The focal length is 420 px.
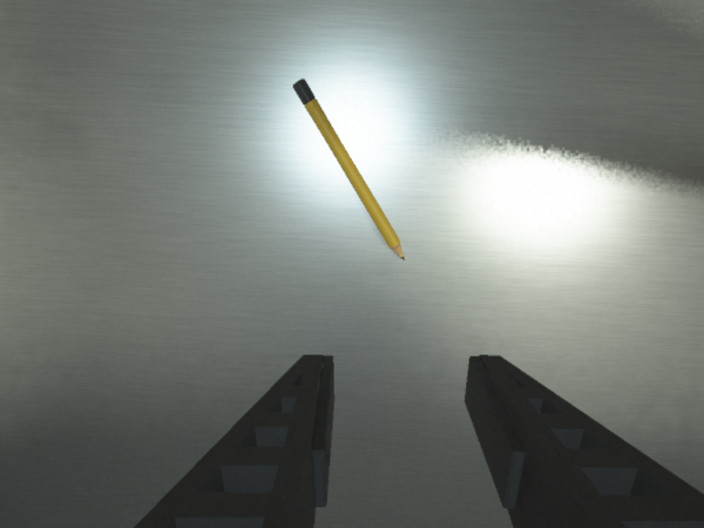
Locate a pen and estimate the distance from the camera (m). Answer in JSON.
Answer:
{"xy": [347, 165], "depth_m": 0.281}

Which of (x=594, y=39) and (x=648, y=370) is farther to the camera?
(x=648, y=370)

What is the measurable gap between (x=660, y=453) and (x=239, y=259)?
0.41 metres

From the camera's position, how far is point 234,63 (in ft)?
0.88

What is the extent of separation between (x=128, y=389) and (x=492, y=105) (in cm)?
35.5

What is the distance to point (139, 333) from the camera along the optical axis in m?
0.33

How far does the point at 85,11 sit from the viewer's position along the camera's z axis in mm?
258

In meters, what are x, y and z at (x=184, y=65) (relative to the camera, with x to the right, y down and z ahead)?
(-0.107, -0.127, 0.268)

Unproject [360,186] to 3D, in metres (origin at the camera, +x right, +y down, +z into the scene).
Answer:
(0.006, -0.053, 0.285)

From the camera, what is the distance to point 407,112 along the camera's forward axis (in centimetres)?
27.9

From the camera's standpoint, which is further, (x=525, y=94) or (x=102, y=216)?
(x=102, y=216)

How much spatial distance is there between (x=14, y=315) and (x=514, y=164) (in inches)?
15.39

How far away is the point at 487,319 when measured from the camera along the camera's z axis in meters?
0.33

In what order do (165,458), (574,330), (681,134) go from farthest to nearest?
(165,458)
(574,330)
(681,134)

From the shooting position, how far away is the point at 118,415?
35.5cm

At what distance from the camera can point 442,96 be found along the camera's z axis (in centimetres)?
27.6

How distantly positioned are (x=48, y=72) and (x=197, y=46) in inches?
3.85

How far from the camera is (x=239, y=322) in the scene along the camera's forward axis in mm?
328
